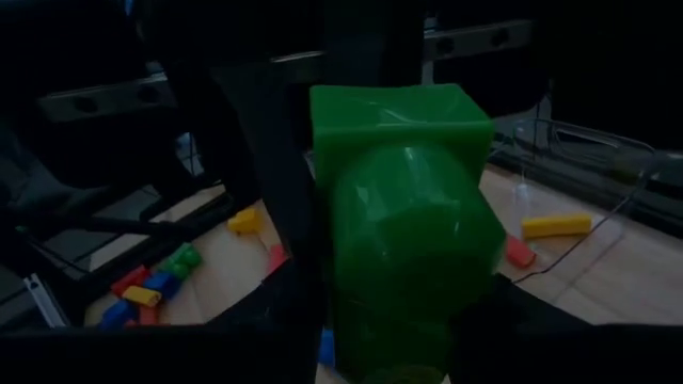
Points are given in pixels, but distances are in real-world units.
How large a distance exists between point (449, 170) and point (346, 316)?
38mm

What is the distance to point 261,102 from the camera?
0.274 ft

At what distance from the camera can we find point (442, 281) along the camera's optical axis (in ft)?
0.206

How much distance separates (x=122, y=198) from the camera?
94.4 cm

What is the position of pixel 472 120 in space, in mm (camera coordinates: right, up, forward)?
(25, 14, 68)

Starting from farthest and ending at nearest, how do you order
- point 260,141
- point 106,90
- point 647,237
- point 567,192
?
point 567,192
point 647,237
point 106,90
point 260,141

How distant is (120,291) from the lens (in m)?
0.600

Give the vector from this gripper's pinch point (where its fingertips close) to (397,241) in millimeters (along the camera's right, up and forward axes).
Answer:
(-2, 10, -51)

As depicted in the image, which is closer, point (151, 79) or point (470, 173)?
point (470, 173)

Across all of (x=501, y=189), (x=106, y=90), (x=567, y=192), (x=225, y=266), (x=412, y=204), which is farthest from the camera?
(x=225, y=266)

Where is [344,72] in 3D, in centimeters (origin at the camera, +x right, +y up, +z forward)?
(0.0, 3.2, 9.1)

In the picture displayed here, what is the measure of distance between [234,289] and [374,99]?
540 millimetres

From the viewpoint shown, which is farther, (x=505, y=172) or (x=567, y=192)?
(x=505, y=172)

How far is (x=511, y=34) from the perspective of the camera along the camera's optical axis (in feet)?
0.398

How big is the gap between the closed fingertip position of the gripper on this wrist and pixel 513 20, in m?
0.096

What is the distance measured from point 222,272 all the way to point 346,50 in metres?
0.573

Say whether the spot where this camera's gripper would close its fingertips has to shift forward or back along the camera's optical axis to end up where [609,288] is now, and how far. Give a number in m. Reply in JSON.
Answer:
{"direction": "forward", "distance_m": 0.263}

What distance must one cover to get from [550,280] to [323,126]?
427mm

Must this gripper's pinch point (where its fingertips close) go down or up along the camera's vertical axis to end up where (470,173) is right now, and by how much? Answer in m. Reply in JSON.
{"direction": "up", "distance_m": 0.023}

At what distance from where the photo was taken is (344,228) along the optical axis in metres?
0.064

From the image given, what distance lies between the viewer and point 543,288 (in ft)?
1.297

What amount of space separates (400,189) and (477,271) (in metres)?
0.020

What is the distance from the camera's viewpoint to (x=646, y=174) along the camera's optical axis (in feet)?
1.473

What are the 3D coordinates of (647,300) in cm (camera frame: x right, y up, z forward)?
(31.1, -10.9, 35.2)

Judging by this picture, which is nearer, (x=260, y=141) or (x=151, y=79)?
(x=260, y=141)

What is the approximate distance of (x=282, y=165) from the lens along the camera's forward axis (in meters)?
0.076

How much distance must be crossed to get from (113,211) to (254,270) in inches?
23.80
